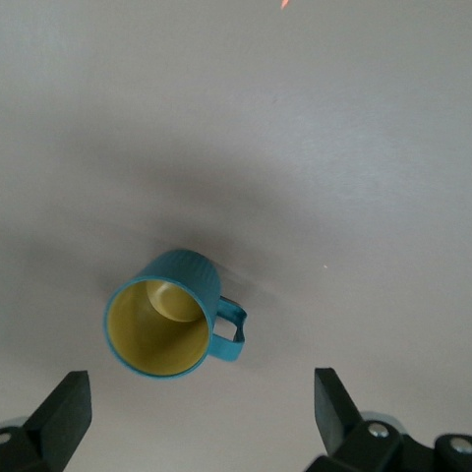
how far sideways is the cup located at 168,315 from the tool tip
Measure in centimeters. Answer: left by 4
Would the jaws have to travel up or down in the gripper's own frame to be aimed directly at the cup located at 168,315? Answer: down
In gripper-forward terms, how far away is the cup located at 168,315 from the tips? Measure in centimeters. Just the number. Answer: 20
